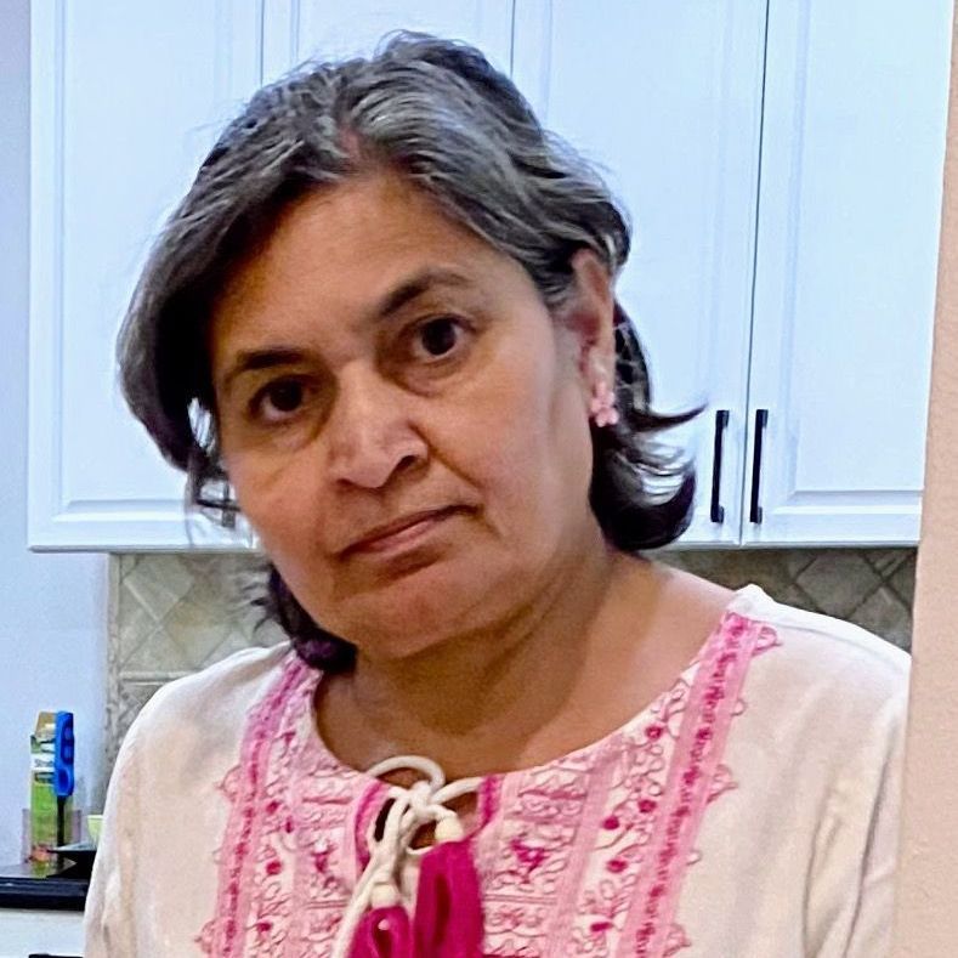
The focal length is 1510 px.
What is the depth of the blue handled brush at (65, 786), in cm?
240.8
